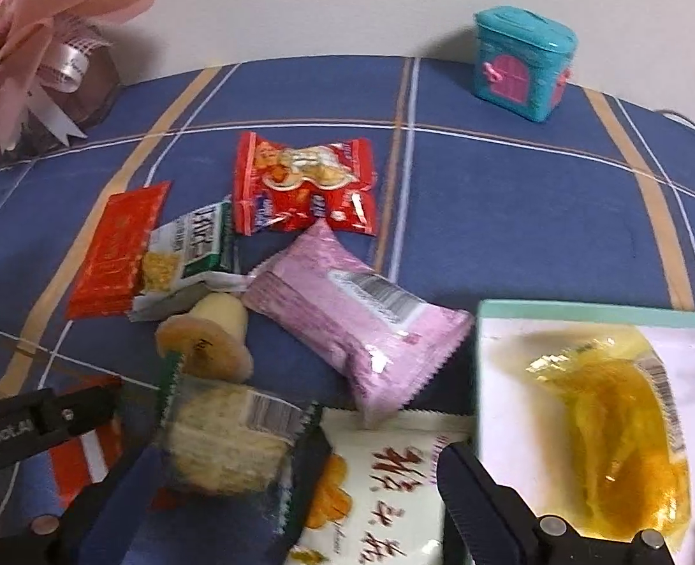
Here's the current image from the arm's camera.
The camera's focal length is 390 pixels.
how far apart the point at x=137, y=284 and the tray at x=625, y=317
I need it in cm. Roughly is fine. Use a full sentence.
The 3D distance between the point at x=137, y=284 and the tray at x=625, y=317 comes to 27 cm.
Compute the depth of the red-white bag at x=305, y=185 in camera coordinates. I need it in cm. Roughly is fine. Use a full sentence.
The red-white bag at x=305, y=185 has a depth from the camera of 22 cm.
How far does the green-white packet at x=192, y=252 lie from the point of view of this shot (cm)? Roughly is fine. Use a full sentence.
The depth of the green-white packet at x=192, y=252 is 20 cm.
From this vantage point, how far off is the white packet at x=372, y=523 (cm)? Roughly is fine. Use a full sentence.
The image puts the white packet at x=372, y=523 at a depth of 13 cm.
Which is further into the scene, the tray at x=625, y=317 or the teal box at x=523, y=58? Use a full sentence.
Between the tray at x=625, y=317 and the teal box at x=523, y=58, the greater distance from the camera belongs to the teal box.
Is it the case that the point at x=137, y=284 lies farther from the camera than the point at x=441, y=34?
no
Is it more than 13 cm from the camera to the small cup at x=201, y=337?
yes
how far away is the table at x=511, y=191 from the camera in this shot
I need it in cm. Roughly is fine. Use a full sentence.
Looking through the camera, the table at x=511, y=191 is about 24 cm away.
